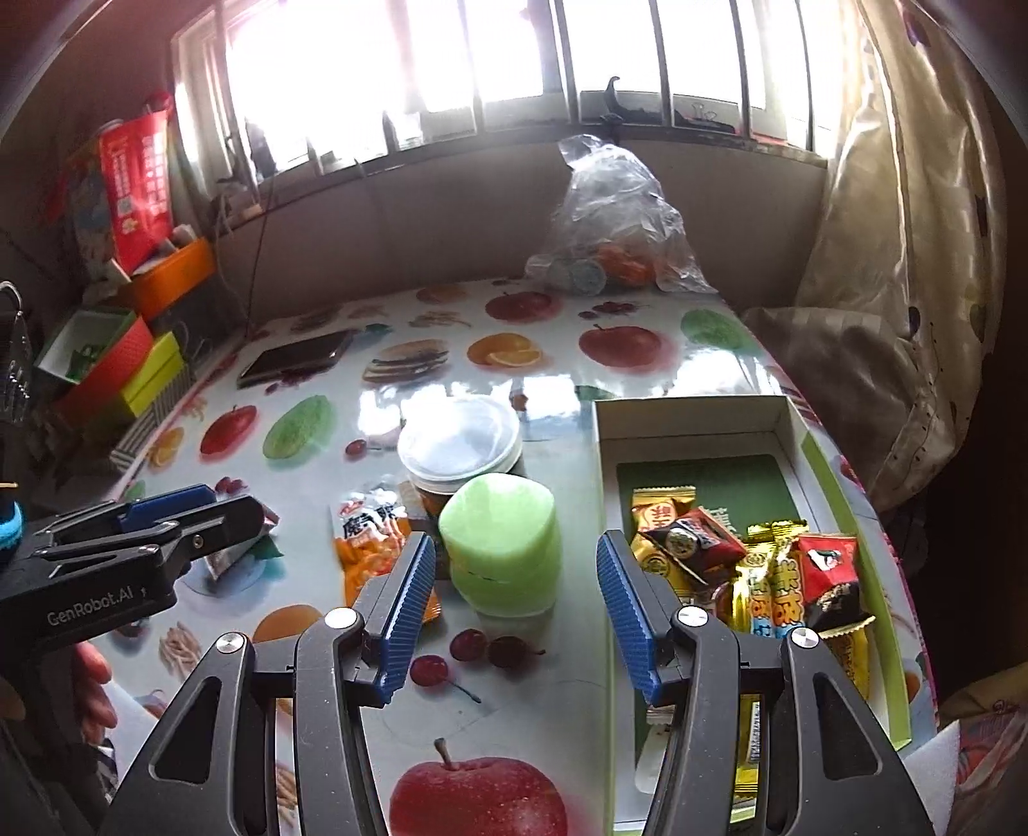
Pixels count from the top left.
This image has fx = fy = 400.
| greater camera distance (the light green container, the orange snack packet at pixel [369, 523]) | The orange snack packet. |
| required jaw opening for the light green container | 4.9 cm. |
